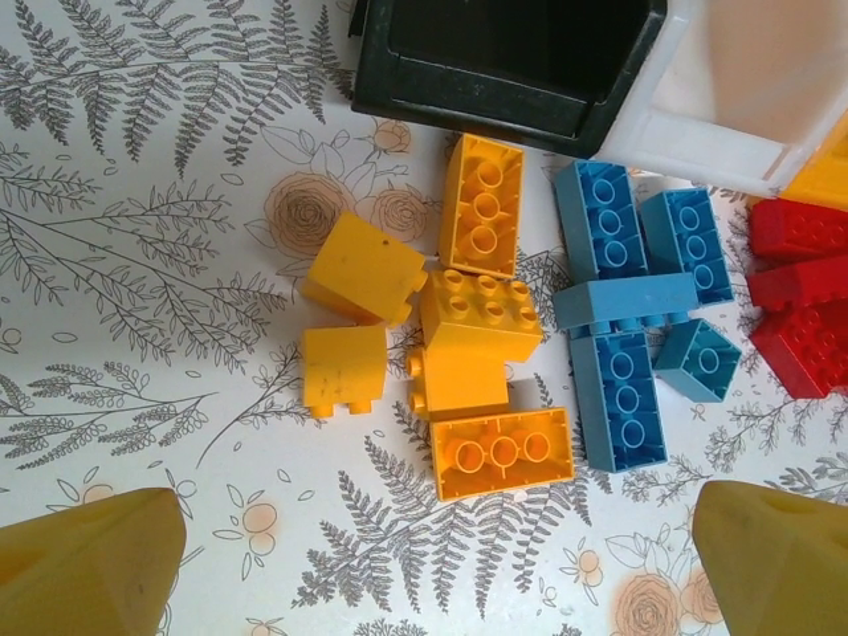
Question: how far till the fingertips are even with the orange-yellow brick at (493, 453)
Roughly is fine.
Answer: 11 centimetres.

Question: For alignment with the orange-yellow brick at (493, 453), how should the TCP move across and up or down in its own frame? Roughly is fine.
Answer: Right by 3 centimetres and down by 8 centimetres.

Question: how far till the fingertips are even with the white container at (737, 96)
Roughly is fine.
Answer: 28 centimetres.

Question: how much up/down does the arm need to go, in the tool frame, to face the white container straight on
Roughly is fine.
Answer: Up by 6 centimetres.

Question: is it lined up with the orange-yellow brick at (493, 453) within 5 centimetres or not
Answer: No.

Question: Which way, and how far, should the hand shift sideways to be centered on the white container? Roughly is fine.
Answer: Right by 19 centimetres.

